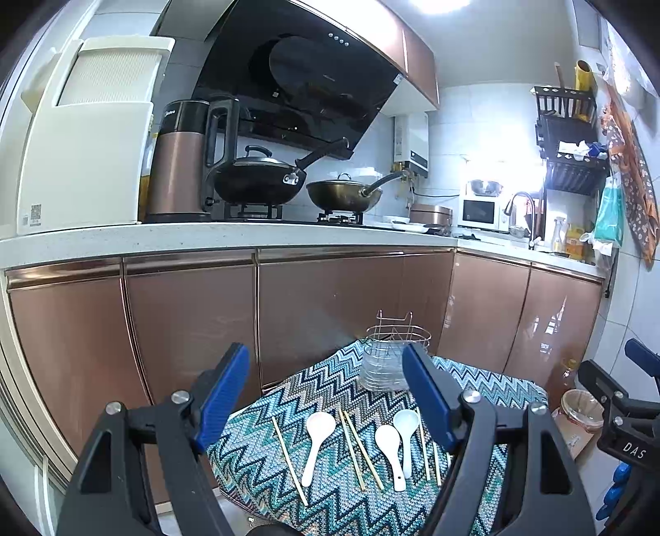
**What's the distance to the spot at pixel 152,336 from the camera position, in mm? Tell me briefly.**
Somewhere near 364 millimetres.

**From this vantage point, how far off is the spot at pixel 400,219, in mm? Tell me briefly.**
Around 1483 millimetres.

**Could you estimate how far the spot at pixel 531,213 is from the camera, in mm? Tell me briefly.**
Around 1242 millimetres.

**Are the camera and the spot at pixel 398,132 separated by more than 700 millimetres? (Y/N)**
Y.

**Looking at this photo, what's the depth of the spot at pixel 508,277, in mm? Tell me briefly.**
Close to 1064 millimetres.

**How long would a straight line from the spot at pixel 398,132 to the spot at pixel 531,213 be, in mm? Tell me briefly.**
Just about 1098 millimetres.

